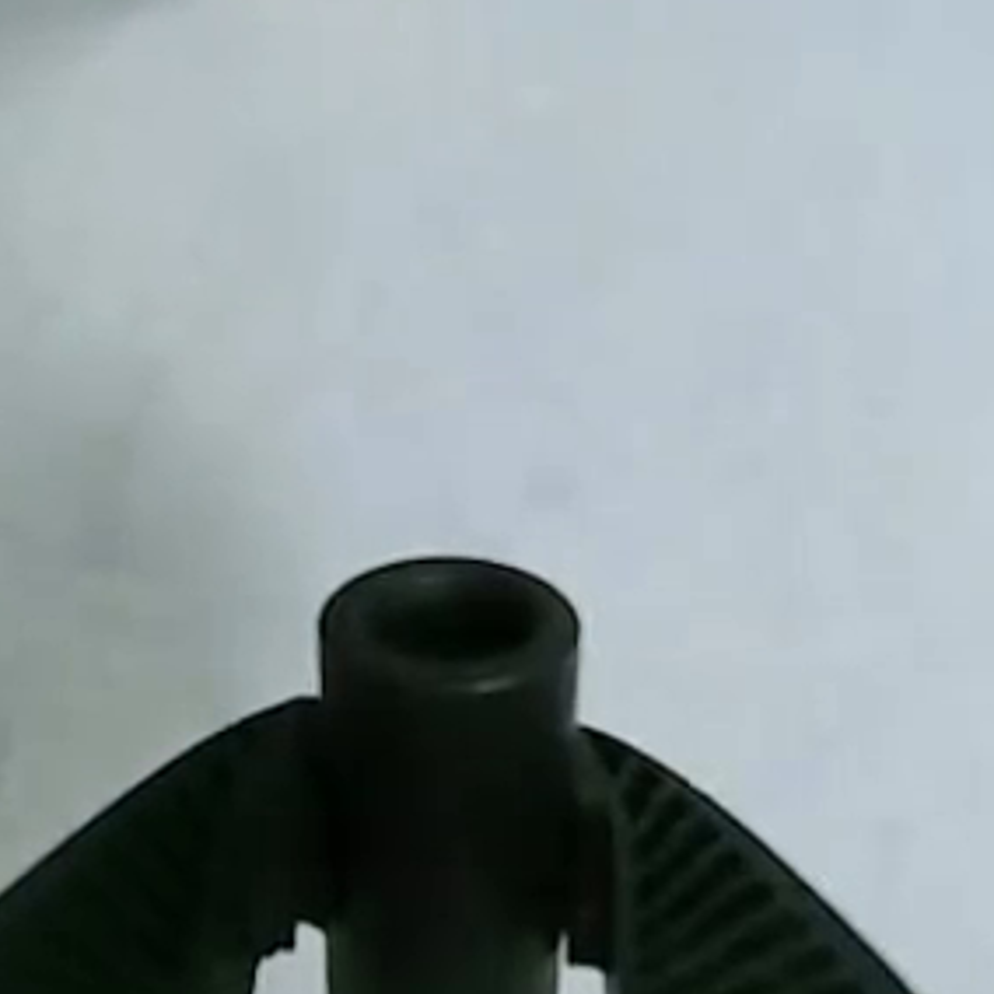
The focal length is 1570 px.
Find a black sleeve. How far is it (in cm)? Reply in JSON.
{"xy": [449, 869], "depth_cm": 12.3}
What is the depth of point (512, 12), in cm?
21.4
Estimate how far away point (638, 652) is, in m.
0.20
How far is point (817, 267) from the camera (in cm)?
20.7
